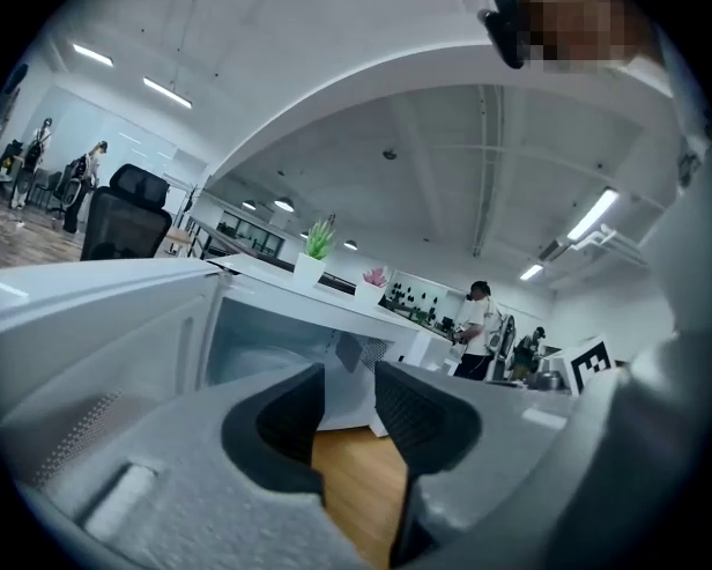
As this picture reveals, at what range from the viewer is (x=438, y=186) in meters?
2.765

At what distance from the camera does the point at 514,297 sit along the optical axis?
12.583 ft

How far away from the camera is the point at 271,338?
1.475ft

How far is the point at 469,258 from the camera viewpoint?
434.9 centimetres

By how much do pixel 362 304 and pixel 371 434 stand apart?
0.933 feet

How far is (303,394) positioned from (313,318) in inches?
5.89

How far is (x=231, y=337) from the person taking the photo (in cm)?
36.3

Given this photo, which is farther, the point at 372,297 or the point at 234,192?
the point at 234,192

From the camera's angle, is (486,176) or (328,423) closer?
(328,423)

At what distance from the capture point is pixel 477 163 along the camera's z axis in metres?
1.968

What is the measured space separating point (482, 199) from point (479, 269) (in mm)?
2275

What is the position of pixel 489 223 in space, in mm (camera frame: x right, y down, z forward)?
(2900, -1306, 3147)

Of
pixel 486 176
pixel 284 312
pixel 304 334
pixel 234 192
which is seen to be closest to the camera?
pixel 284 312

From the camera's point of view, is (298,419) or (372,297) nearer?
(298,419)

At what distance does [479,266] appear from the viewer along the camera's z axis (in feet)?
13.950

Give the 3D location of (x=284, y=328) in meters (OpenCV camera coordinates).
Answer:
(-0.201, 0.126, 0.469)

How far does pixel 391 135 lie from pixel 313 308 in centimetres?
291.8

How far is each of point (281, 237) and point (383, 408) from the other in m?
5.067

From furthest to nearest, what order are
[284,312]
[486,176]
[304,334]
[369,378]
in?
[486,176], [304,334], [369,378], [284,312]

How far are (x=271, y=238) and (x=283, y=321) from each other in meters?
4.782

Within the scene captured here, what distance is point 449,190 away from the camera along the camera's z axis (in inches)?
108.01

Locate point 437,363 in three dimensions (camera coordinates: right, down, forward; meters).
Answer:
(0.167, 0.162, 0.326)

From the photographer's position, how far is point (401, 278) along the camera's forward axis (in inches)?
185.21
